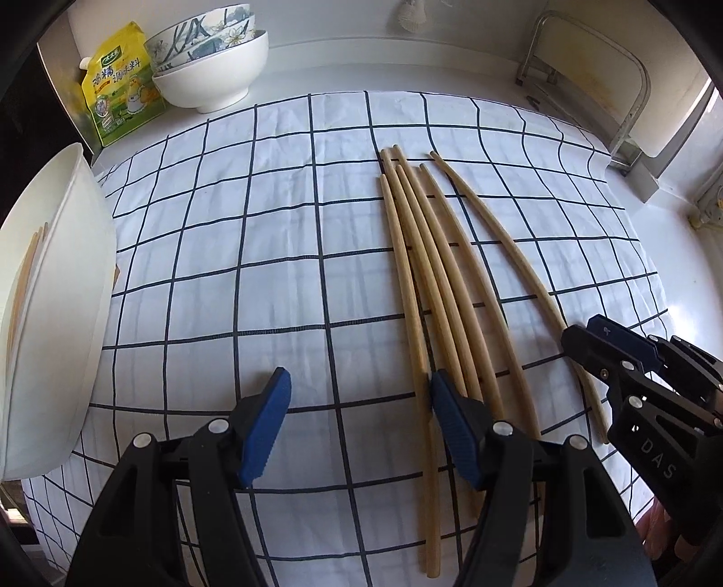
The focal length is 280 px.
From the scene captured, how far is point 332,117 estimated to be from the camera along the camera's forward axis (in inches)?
7.37

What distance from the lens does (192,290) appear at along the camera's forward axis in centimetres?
14.0

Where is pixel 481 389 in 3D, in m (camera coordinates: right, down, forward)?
(0.059, 0.043, 0.123)

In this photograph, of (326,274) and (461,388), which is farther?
(326,274)

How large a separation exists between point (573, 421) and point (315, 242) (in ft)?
0.610

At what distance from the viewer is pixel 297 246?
152mm

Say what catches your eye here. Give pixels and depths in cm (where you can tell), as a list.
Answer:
- dark grid (280, 235): 15.5 cm
- metal rack (591, 77)
- large white tray (58, 307)
- yellow seasoning packet (119, 86)

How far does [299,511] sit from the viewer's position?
10.0 centimetres

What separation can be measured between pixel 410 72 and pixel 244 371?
1.279 ft

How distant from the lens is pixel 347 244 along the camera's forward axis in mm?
153

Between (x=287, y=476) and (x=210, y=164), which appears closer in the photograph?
(x=287, y=476)

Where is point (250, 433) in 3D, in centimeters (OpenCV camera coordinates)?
(-3.4, 4.0, 7.3)

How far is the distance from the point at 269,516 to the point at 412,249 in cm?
15.9

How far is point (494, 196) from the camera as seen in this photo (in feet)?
0.570

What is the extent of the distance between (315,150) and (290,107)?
0.054m

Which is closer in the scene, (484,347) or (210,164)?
(484,347)

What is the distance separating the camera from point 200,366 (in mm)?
124

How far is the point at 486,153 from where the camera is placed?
193 mm
